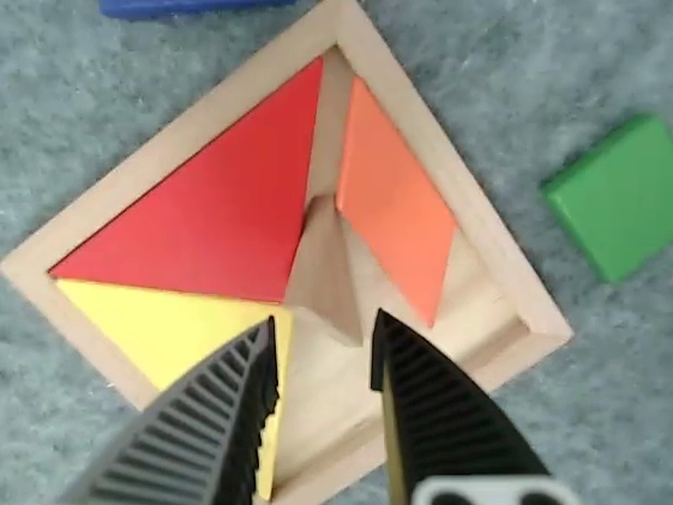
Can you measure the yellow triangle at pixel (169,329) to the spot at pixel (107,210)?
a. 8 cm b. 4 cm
b.
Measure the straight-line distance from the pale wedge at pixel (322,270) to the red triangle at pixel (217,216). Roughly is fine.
3 cm
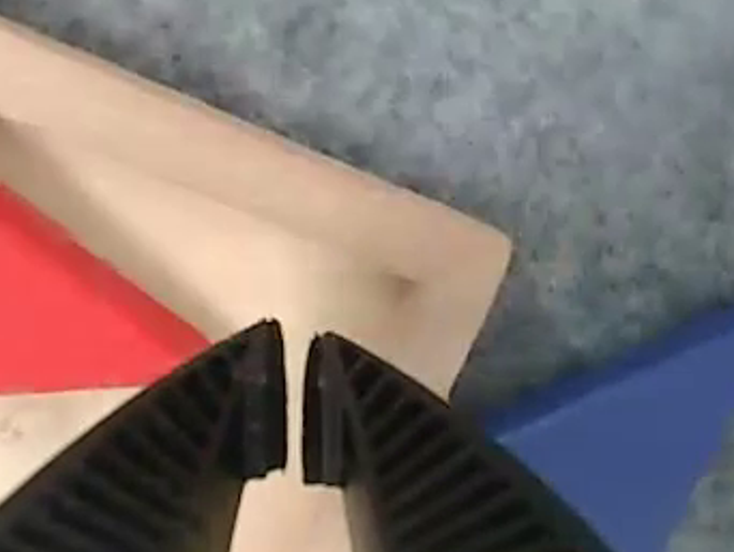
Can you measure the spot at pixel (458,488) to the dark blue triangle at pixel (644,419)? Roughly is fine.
6 cm
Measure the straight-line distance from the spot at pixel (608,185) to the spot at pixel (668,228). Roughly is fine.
1 cm
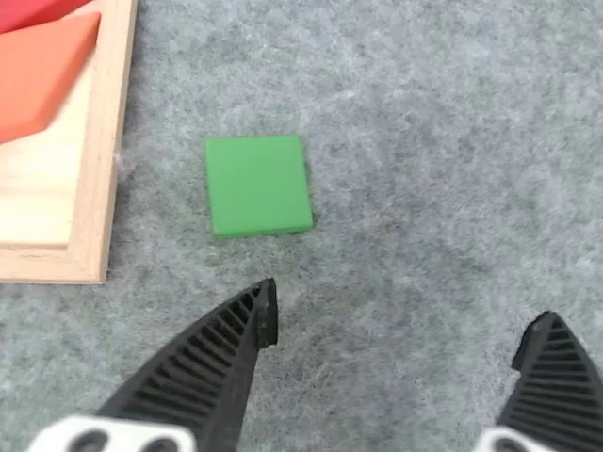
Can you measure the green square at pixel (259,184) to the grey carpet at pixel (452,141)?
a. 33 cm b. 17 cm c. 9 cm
c.
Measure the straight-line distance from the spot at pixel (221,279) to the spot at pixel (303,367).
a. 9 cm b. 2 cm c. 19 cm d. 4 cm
d.
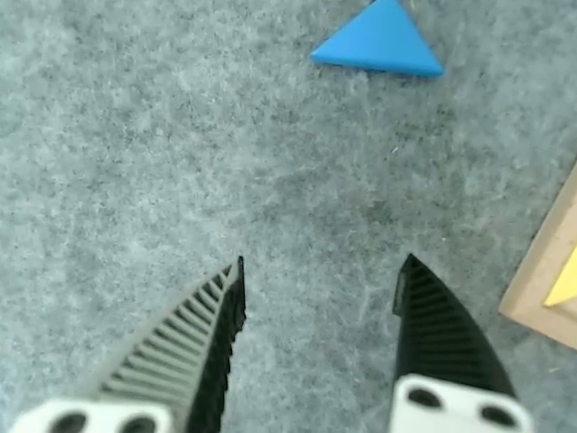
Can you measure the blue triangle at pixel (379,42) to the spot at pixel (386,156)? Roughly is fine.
4 cm
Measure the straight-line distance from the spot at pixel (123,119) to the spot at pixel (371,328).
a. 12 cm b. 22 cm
a.
